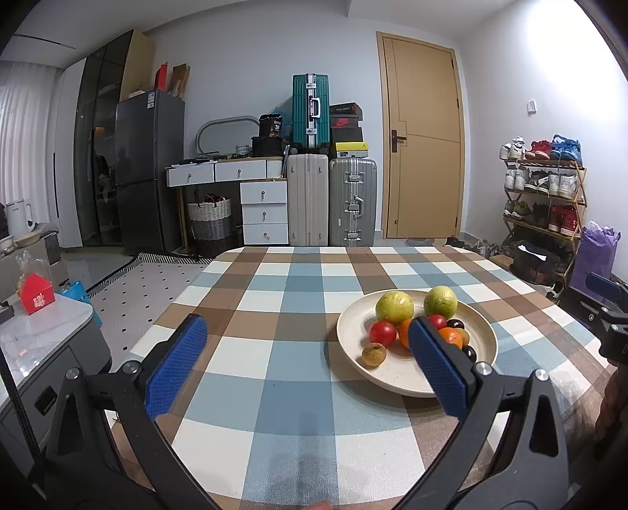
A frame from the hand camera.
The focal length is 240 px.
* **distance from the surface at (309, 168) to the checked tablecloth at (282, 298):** 1.423 m
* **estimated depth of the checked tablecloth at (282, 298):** 0.372 m
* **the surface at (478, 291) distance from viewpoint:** 0.363 m
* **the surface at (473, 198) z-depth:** 2.079 m
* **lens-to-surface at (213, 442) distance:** 0.133 m
